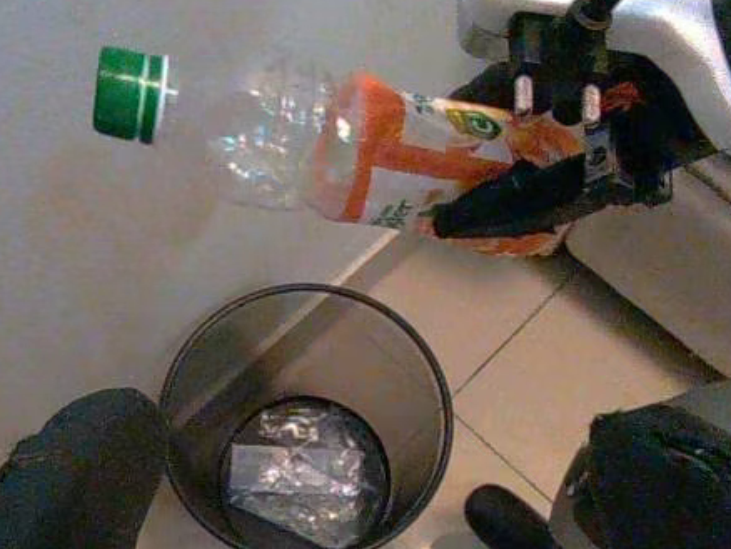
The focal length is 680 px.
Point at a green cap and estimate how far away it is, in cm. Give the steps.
Location: (132, 92)
Edge pixels: (121, 138), (135, 51)
Size in the image = sqrt((135 - 121)^2 + (138 - 51)^2) = 88 px
Actual size ≈ 2.7 cm
Distance from the camera = focal length * actual size / size in the image = 680 * 2.7 / 88 = 20.9 cm
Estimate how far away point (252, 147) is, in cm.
24.3
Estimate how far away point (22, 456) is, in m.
0.076
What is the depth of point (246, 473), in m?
0.754
